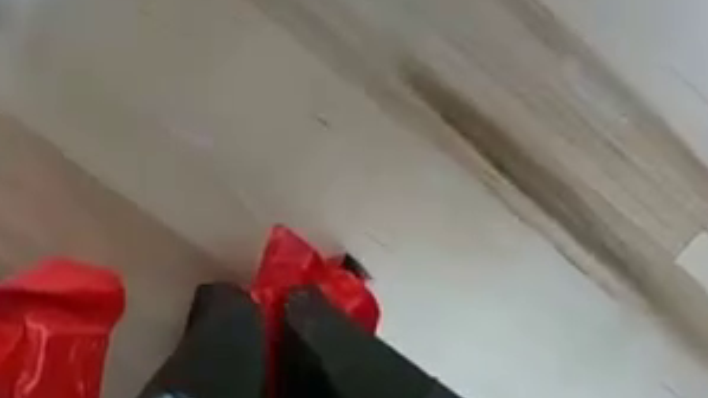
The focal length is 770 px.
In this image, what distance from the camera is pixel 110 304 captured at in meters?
0.104

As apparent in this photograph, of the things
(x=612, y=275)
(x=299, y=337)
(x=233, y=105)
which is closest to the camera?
(x=299, y=337)

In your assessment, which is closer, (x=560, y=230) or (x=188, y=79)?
(x=188, y=79)

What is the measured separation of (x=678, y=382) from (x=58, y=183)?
110 millimetres

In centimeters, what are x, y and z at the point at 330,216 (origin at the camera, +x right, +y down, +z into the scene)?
(-0.4, 0.3, 11.9)

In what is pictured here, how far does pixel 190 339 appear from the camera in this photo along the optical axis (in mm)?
84

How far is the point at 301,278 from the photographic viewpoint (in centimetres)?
11.5

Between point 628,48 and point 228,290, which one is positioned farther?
point 628,48

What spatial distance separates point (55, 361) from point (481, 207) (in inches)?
2.67

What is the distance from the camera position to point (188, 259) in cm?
11.5

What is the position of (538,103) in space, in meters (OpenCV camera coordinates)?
(0.027, -0.014, 0.122)

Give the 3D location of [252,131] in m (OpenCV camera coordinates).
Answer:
(-0.015, -0.010, 0.112)

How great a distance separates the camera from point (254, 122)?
0.367 feet

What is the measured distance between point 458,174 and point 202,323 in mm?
50

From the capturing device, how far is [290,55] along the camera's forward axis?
0.110 metres

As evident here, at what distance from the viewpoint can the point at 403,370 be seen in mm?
80

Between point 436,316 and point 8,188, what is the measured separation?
0.070 metres

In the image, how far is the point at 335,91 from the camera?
4.48 inches

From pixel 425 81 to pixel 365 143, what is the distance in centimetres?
1.2

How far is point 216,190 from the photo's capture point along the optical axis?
0.113 metres

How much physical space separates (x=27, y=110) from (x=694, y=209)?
0.345ft

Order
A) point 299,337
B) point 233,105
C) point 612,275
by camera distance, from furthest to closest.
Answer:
point 612,275 > point 233,105 > point 299,337
